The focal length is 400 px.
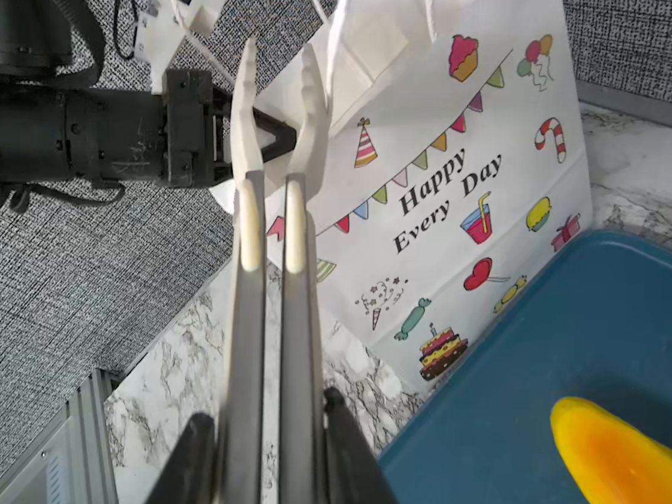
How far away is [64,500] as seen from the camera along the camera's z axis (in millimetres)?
562

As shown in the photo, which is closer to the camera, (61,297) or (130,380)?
(61,297)

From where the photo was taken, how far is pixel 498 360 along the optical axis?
393mm

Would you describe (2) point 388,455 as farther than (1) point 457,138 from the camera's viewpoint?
Yes

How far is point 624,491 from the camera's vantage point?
11.59 inches

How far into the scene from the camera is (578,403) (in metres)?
0.326

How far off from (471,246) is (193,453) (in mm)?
276

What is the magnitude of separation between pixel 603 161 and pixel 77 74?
0.462 meters

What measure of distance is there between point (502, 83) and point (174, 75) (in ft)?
0.640

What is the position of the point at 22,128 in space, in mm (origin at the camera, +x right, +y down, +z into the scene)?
(-171, -62, 189)

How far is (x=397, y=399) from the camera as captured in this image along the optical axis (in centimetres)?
42.2

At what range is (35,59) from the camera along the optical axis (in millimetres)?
181

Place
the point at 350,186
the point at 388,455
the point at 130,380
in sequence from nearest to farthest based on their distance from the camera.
the point at 350,186, the point at 388,455, the point at 130,380

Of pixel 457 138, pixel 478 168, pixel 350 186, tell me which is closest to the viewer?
pixel 350 186

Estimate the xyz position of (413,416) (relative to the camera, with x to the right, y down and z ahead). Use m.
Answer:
(0.065, 0.136, 0.396)

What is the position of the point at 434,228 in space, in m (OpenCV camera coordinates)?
(0.064, -0.017, 0.292)

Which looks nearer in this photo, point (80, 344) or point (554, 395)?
point (554, 395)

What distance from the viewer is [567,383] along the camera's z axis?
365mm

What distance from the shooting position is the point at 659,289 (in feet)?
1.202

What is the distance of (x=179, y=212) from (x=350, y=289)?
420 mm

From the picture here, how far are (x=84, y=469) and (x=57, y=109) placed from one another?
1.881ft

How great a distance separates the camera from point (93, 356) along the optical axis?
64.4 centimetres

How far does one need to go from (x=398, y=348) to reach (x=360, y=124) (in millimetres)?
190
